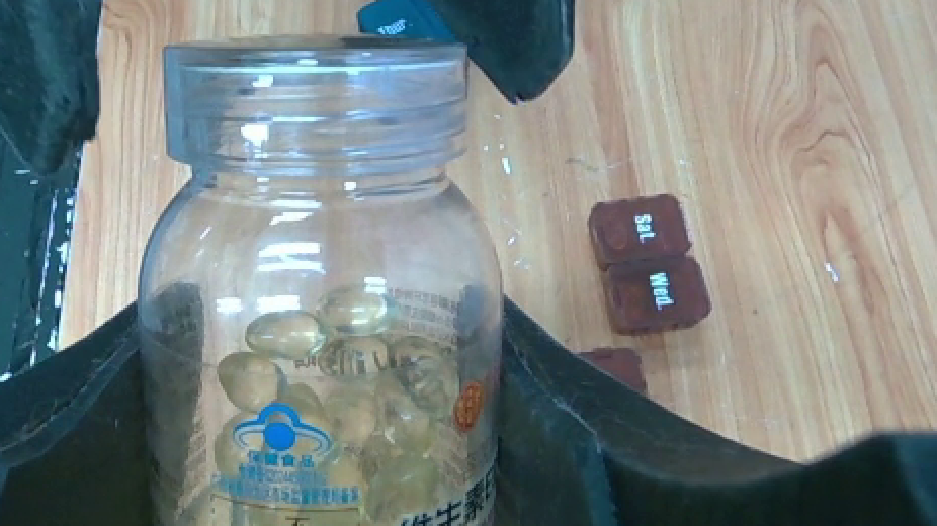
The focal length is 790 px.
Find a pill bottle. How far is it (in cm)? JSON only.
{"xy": [320, 387], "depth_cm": 8.8}
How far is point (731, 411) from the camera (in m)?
0.330
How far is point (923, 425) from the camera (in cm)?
32.3
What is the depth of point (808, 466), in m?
0.041
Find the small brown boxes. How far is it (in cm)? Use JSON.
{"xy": [650, 272], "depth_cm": 33.2}
